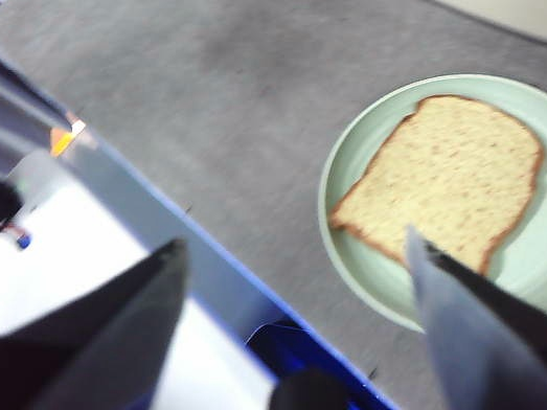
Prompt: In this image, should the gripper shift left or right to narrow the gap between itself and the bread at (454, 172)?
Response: right

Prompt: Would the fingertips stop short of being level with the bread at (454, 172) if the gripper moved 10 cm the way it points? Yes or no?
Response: yes

